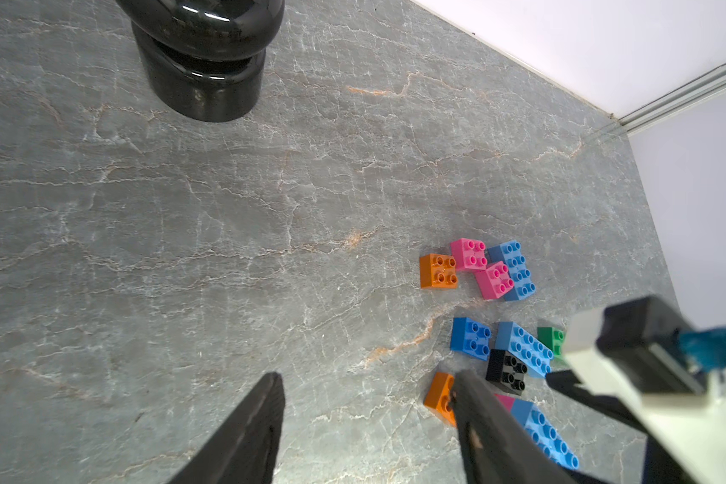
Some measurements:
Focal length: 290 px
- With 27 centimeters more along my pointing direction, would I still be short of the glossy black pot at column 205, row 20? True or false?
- False.
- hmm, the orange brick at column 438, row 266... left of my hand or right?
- My answer: right.
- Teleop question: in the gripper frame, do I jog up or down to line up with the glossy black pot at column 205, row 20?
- It's up in the gripper's frame.
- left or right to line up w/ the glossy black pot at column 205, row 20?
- Left.
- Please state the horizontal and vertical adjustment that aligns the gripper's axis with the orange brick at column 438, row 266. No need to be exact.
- Shift 0.08 meters right and 0.08 meters down.
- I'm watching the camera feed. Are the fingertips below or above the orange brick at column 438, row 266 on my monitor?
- The fingertips appear below the orange brick at column 438, row 266 in the picture.
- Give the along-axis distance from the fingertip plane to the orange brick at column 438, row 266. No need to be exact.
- About 0.18 meters.
